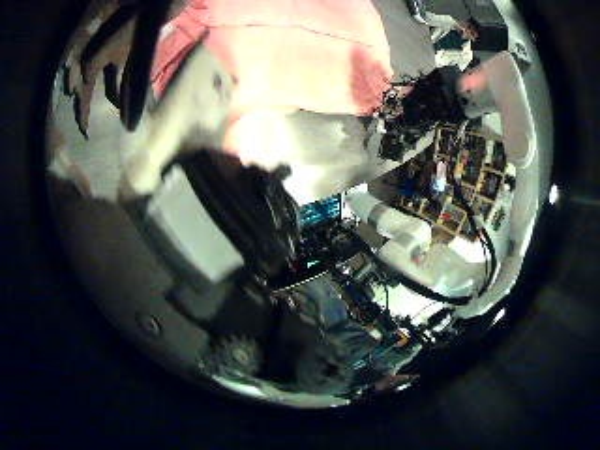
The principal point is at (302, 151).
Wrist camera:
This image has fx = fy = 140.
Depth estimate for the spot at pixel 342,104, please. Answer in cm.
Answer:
31.8 cm
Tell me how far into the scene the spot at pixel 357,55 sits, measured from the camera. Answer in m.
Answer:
0.310 m
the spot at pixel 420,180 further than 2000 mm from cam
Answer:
no
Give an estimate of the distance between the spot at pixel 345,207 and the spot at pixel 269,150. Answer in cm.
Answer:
40.6 cm
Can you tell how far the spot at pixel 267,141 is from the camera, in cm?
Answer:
27.7 cm
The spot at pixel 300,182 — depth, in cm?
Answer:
33.0 cm
